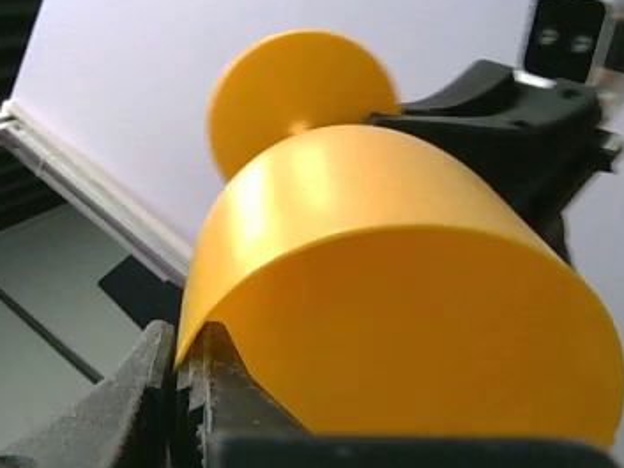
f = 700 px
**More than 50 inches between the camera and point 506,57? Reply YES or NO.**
NO

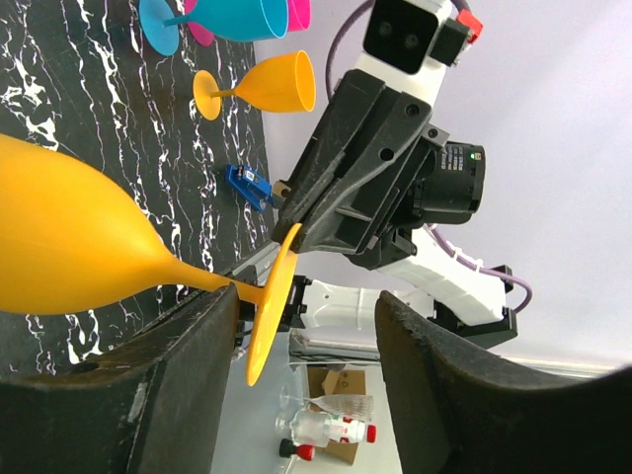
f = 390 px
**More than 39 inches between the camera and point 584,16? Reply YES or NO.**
NO

